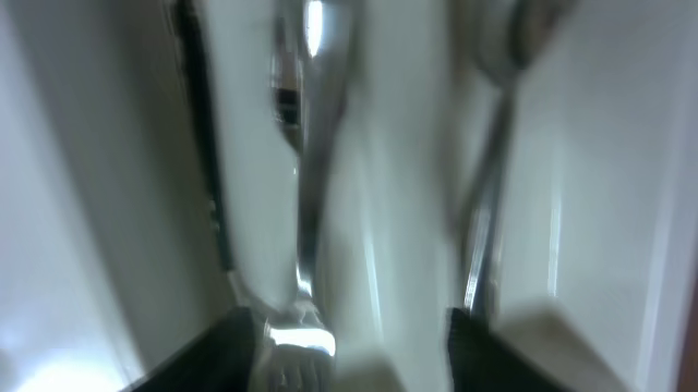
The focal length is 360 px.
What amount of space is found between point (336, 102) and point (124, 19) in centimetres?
7.8

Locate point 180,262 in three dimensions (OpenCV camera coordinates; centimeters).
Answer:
(-6.7, 2.8, 14.3)

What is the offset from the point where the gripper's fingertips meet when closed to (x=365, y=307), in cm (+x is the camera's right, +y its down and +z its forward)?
(1.0, 2.0, 7.7)

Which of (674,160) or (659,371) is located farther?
(659,371)

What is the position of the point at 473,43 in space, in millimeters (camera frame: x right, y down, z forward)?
(54, -65, 150)

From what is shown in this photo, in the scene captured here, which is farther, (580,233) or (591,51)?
(580,233)

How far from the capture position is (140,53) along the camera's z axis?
0.398ft

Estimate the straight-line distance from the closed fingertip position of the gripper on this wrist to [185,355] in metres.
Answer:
0.042

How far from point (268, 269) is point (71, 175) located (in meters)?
0.081

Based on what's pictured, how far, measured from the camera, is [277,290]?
15.8 centimetres

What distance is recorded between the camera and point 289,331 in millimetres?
164

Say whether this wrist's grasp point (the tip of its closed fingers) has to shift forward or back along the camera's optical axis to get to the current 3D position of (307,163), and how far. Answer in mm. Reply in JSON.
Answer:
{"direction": "forward", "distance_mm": 52}

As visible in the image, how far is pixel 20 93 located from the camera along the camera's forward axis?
0.116 m

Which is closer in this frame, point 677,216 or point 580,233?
point 677,216

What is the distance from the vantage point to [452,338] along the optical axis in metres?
0.086

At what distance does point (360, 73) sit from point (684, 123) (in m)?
0.123

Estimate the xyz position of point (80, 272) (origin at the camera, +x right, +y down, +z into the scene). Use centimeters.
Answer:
(-10.2, 3.0, 13.5)

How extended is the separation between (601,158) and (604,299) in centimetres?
7.1

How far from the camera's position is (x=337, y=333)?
0.563 feet

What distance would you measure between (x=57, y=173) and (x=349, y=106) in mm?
110

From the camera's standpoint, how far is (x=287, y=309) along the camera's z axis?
0.529 ft

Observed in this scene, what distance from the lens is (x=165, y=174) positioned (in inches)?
5.25

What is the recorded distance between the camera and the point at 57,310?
136 millimetres

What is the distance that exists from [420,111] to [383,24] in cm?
3.8

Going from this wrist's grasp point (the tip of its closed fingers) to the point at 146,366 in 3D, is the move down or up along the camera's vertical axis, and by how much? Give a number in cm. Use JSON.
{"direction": "down", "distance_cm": 3.8}
